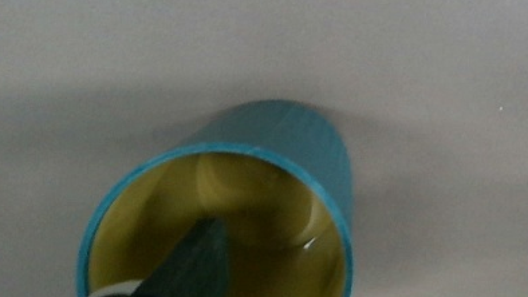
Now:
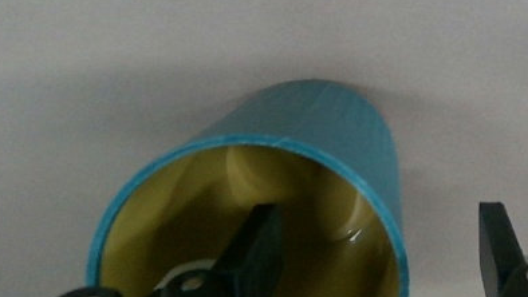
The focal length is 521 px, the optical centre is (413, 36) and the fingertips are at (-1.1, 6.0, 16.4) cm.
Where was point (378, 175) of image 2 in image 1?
[335, 187]
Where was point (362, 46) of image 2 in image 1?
[326, 72]
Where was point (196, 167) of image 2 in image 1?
[170, 175]
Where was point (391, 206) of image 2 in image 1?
[345, 214]
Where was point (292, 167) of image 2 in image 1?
[257, 176]
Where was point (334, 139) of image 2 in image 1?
[298, 151]
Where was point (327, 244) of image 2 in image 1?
[283, 251]
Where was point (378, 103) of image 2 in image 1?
[337, 124]
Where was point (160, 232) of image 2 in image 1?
[136, 237]
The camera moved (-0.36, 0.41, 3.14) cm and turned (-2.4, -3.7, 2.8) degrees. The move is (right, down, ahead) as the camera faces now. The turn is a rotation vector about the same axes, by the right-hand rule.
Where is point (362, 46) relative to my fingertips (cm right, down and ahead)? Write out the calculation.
Match in image 1: (326, 72)
Lens distortion: small
With the camera's turn undone = (326, 72) rotated by (2.4, 3.7, -2.8) degrees = (362, 53)
Disparity in y = 53 - 46 = 7 px, too small to triangulate
Estimated depth ≈ 22.0 cm
Right of the camera = (x - centre x) * depth / focal length = (362 - 413) * 22.0 / 521 = -2.2 cm
Down from the camera = (y - centre y) * depth / focal length = (46 - 36) * 22.0 / 521 = 0.4 cm
Offset = (right, down, depth) - fingertips = (-2.2, 0.4, 22.0) - (-1.1, 6.0, 16.4) = (-1.1, -5.6, 5.6) cm
Is that point where the fingertips would close? no
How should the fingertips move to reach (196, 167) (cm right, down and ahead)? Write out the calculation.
Match in image 1: (170, 175)
Lens distortion: small
With the camera's turn undone = (170, 175) rotated by (2.4, 3.7, -2.8) degrees = (218, 159)
Disparity in x = 218 - 196 = 22 px
Pixels from centre = 218 - 413 = -195 px
Depth = (focal length * move right - pixels from centre * move ahead) / disparity = (521 * (-0.36) - (-195) * 3.14) / 22 = (-187.56 - (-612.3)) / 22 = 424.74 / 22 = 19.3 cm
Right of the camera = (x - centre x) * depth / focal length = (196 - 413) * 19.3 / 521 = -8.0 cm
Down from the camera = (y - centre y) * depth / focal length = (167 - 36) * 19.3 / 521 = 4.9 cm
Offset = (right, down, depth) - fingertips = (-8.0, 4.9, 19.3) - (-1.1, 6.0, 16.4) = (-6.9, -1.1, 2.9) cm
Is that point where the fingertips would close? no
